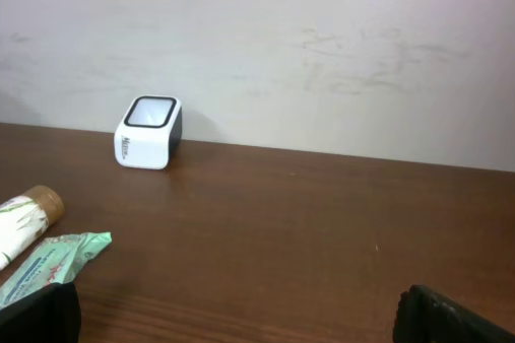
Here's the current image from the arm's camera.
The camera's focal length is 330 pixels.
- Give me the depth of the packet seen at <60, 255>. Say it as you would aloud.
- Thirty centimetres.
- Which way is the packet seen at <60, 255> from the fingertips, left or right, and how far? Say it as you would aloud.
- Left by sixteen centimetres.
